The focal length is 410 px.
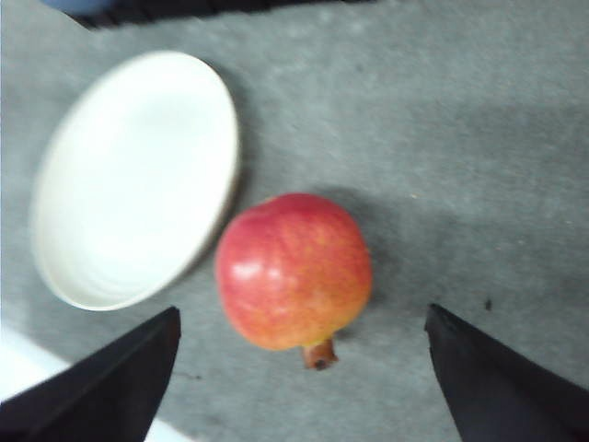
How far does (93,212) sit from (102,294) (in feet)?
0.267

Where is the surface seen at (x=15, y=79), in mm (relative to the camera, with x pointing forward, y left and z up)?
(468, 323, 158)

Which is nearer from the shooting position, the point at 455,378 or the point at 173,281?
the point at 455,378

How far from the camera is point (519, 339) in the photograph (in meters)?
0.193

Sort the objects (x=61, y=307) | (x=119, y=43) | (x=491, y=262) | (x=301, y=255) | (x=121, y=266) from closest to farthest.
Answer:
(x=301, y=255) → (x=491, y=262) → (x=121, y=266) → (x=61, y=307) → (x=119, y=43)

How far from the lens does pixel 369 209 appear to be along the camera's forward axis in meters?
0.241

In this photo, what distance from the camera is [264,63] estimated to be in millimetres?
307

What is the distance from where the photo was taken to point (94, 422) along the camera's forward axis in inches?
3.20

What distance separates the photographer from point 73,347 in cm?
32.2

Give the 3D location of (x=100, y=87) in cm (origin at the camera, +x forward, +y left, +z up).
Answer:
(35.1, 16.9, 11.1)

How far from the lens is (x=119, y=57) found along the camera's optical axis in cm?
39.2

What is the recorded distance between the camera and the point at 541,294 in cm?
19.4

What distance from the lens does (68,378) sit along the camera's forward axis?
83 mm

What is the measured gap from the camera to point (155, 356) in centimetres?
10.6

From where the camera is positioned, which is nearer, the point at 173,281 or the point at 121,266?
the point at 173,281

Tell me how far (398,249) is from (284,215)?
0.249 ft

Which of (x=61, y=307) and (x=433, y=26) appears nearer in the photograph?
(x=433, y=26)

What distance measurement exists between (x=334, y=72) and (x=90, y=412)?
24.6cm

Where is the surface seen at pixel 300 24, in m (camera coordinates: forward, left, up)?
(0.301, 0.001, 0.141)

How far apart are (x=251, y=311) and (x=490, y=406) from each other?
111 millimetres

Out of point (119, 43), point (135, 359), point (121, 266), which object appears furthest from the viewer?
point (119, 43)

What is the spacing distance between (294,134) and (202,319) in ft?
0.450

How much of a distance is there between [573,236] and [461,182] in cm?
5.7
